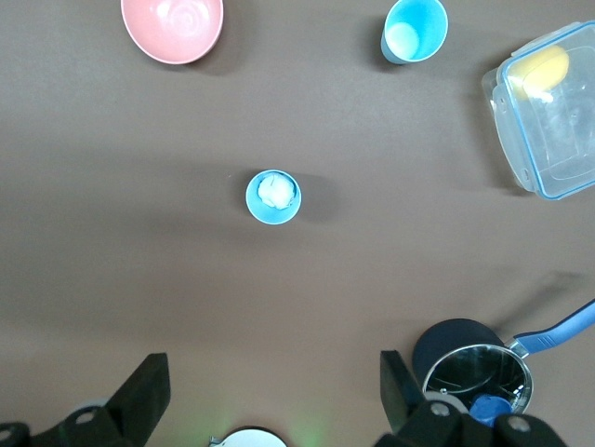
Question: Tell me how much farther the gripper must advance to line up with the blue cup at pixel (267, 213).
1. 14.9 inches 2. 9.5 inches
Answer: 1.

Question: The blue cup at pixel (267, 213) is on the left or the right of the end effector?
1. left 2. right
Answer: 1.

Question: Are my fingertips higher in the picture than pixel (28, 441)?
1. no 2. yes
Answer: 2.

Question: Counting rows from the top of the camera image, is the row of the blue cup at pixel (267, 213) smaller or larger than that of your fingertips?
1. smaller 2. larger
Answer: 1.

